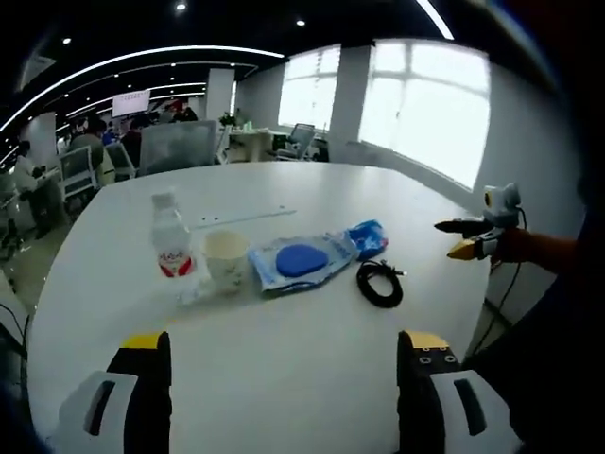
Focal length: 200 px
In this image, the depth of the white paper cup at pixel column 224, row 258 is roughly 27 cm.
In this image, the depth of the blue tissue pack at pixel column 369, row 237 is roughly 45 cm.
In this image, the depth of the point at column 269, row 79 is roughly 380 cm.
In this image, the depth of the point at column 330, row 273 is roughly 36 cm.
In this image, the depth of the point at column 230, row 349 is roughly 23 cm.
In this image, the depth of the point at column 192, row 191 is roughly 62 cm.
